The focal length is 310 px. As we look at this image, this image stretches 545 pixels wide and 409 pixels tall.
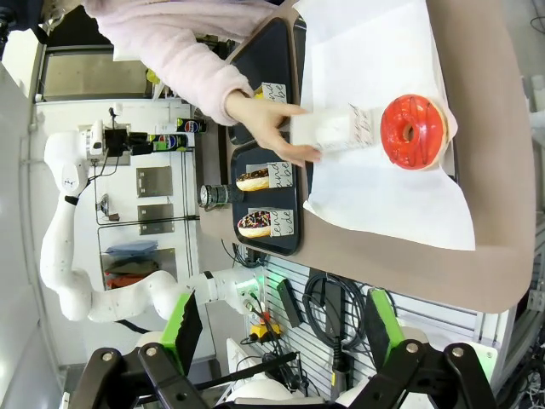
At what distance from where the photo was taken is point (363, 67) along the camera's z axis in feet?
1.35

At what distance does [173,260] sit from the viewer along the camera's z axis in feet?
13.72

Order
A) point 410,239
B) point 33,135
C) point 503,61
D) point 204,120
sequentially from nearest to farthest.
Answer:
point 503,61
point 410,239
point 204,120
point 33,135

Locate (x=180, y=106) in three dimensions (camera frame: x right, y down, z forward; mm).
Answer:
(-1314, -1464, 4062)

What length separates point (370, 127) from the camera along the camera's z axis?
0.41m

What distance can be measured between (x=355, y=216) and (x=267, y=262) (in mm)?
667

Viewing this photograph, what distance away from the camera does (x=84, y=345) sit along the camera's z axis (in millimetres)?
3618

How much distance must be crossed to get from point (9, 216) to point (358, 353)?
3.83m

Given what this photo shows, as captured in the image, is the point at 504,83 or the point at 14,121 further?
the point at 14,121

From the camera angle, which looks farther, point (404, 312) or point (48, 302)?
point (48, 302)

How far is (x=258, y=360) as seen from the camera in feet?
3.54

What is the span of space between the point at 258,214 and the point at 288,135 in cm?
18.1

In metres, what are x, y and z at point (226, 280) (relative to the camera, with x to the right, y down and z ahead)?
(-0.166, 0.253, 1.085)

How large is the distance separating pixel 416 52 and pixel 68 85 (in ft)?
14.65

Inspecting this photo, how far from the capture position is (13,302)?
250.3 centimetres

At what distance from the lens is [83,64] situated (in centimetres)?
334.9

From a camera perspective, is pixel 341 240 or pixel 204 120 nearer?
pixel 341 240

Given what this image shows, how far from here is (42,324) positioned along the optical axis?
316.4cm

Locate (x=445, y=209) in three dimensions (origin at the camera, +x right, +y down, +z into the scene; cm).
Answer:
(20.0, -0.2, 32.0)

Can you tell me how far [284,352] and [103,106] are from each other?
3.97m

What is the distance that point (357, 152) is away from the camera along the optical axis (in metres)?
0.43

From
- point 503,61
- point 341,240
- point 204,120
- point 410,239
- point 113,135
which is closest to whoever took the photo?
point 503,61

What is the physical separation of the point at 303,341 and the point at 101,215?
12.027 feet
